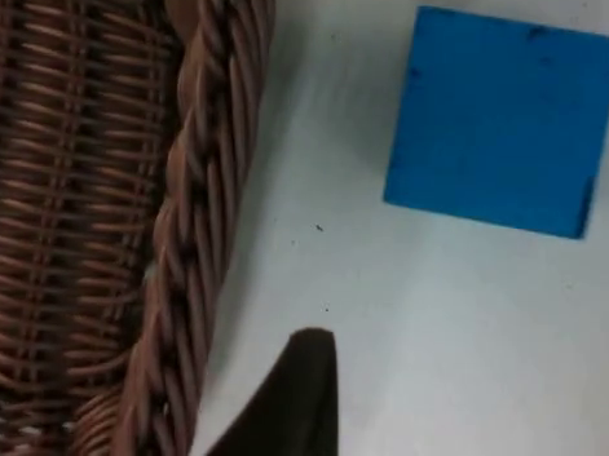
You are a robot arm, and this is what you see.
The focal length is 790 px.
Question: To pick up the blue cube at <503, 120>, how wide is it across?
Answer: The true width of the blue cube at <503, 120> is 4.9 cm.

